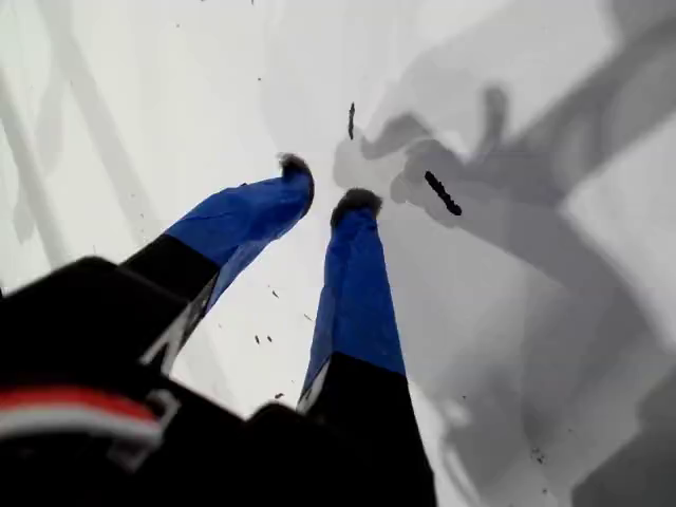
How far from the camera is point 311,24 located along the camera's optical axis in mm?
168

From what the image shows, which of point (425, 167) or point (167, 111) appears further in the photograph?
point (167, 111)

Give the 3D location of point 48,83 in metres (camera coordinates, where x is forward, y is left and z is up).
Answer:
(0.339, 0.186, 0.110)

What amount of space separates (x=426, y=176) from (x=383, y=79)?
0.032 m

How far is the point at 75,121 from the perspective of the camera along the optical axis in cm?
32.1

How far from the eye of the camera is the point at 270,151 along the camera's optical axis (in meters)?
0.200

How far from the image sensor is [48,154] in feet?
1.206

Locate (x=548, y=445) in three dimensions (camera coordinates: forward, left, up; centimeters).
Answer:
(15.8, -6.5, -5.8)

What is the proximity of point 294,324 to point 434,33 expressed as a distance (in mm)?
133

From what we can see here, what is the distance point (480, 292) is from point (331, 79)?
0.083 m

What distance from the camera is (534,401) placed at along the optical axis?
6.22 inches

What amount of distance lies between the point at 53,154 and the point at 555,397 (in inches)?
13.78

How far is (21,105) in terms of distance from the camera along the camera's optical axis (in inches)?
15.00

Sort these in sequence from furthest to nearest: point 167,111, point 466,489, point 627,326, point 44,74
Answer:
point 44,74 > point 167,111 > point 466,489 > point 627,326

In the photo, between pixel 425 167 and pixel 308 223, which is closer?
pixel 425 167

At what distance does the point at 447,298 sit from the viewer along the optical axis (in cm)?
16.9

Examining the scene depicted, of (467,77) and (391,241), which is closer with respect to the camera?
(467,77)

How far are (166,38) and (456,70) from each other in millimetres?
144

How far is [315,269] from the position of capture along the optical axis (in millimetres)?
208

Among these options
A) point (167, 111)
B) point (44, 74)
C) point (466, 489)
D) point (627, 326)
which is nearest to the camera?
point (627, 326)

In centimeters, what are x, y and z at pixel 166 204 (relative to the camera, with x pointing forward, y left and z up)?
(27.1, 8.8, 2.6)

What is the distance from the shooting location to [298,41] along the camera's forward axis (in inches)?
6.85

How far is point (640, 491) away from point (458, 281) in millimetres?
75
